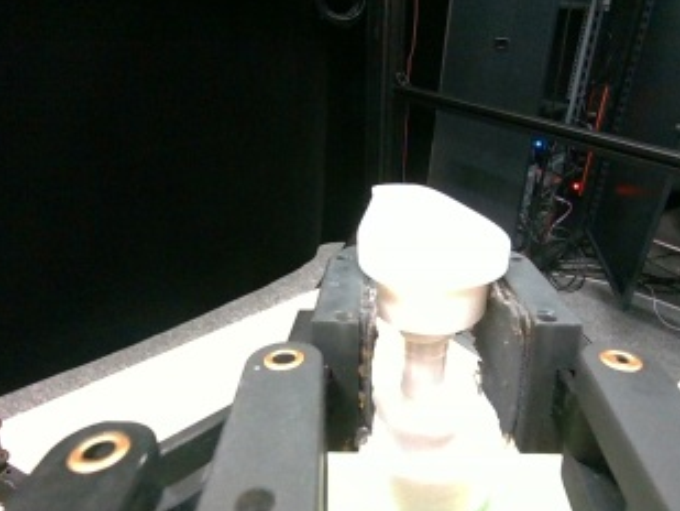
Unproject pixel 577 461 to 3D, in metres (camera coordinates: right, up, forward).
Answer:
(0.036, -0.031, 0.069)

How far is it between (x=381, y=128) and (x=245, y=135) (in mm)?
409

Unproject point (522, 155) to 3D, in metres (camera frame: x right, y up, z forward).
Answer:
(0.591, 0.323, 1.493)

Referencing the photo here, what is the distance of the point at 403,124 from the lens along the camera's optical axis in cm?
148.9

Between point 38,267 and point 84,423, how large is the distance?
30.26 inches

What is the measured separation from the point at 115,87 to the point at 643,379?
3.957ft

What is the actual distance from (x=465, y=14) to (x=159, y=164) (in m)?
0.955

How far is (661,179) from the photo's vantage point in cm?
133.3

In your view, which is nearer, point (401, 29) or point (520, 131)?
point (520, 131)

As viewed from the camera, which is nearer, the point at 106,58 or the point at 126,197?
the point at 106,58

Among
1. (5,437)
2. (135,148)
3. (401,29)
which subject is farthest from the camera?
(401,29)

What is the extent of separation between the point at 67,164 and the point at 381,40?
856 mm

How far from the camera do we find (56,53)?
99.1 centimetres

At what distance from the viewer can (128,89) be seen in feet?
3.603

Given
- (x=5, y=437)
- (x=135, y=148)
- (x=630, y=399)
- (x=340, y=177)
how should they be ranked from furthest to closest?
(x=340, y=177) > (x=135, y=148) > (x=5, y=437) > (x=630, y=399)

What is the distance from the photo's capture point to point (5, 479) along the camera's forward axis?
0.317m

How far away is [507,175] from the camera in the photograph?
1543 mm

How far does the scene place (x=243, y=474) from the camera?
5.1cm

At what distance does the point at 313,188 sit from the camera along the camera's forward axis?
1557 mm

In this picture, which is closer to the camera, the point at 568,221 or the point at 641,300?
the point at 641,300

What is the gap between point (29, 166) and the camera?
1040mm

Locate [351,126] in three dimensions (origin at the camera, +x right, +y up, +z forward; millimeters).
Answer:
(40, 420, 1564)

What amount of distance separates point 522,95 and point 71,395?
1365 millimetres
